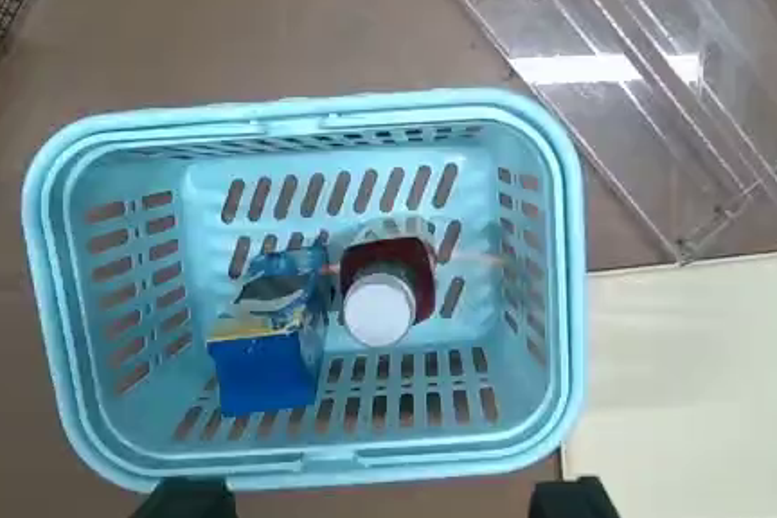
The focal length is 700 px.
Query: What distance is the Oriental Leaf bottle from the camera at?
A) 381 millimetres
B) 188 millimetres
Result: A)
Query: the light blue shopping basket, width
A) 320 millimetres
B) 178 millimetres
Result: A)
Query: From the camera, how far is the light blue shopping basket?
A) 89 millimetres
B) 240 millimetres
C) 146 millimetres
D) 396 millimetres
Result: D)
